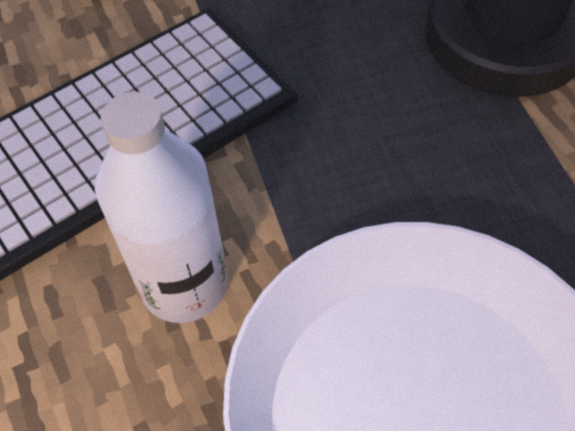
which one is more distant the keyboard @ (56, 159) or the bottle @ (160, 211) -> The keyboard
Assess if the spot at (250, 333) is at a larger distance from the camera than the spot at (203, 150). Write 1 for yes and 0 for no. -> 0
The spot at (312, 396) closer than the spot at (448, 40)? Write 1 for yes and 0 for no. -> 1
